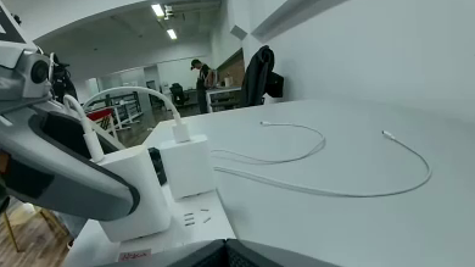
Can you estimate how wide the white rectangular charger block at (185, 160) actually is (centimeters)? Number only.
4.4
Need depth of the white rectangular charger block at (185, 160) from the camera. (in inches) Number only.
6.8
